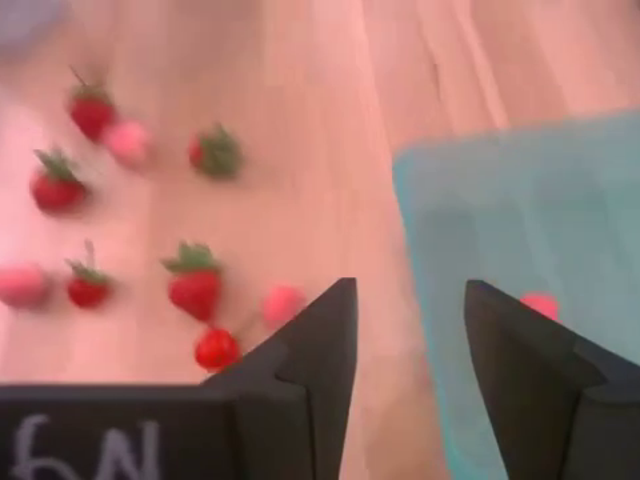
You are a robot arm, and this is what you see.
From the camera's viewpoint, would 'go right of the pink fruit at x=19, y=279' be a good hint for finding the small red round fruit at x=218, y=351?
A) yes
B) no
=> A
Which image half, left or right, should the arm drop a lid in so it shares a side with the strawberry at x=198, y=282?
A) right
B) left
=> B
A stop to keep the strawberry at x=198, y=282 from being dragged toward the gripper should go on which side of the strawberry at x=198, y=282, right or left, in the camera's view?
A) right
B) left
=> A
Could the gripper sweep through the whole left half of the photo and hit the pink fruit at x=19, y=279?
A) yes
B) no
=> A
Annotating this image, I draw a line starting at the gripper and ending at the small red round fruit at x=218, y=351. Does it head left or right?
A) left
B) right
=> A
